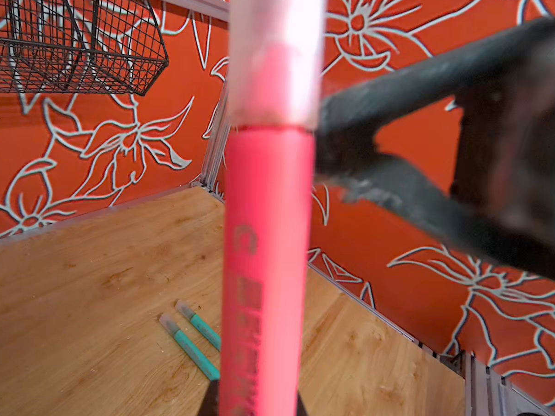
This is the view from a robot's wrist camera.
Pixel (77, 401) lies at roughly 12.8 in from the camera.
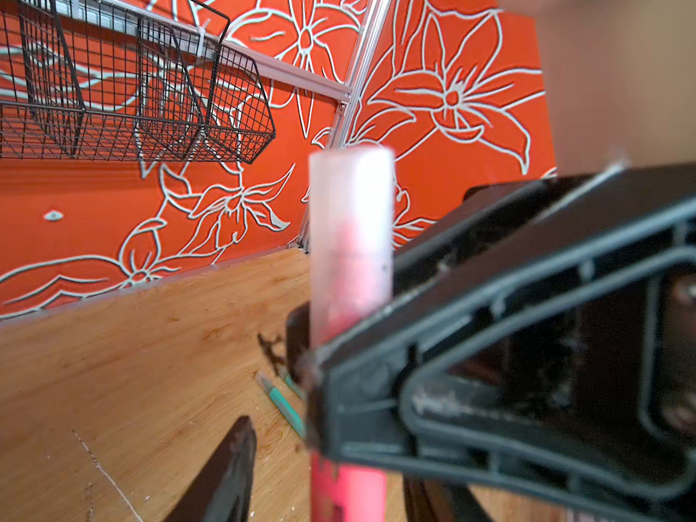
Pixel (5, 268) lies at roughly 15.1 in from the camera.
